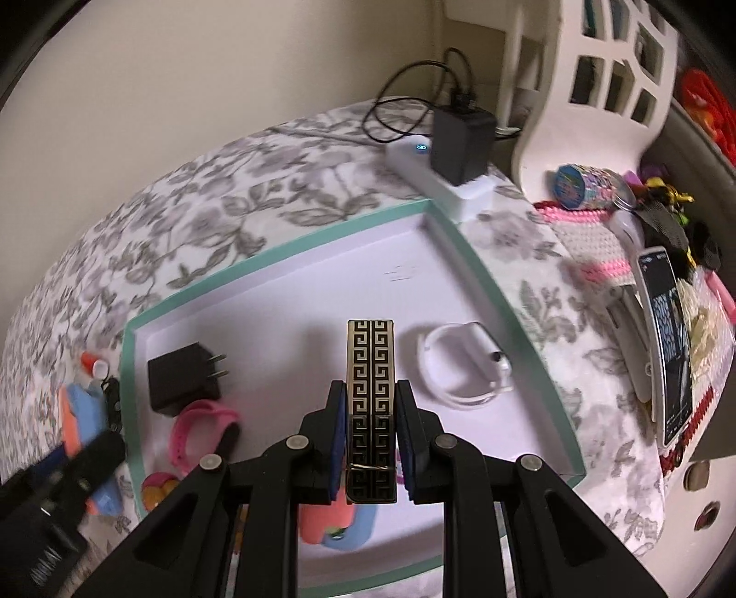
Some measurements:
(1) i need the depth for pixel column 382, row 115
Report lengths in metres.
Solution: 0.344 metres
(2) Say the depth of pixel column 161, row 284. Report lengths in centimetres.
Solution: 23.8 centimetres
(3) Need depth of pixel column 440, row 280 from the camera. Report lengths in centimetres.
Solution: 20.7 centimetres
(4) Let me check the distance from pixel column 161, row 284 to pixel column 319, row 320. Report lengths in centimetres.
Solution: 18.9 centimetres
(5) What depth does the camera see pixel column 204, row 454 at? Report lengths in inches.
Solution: 6.4 inches
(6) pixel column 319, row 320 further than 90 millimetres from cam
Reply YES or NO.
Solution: YES
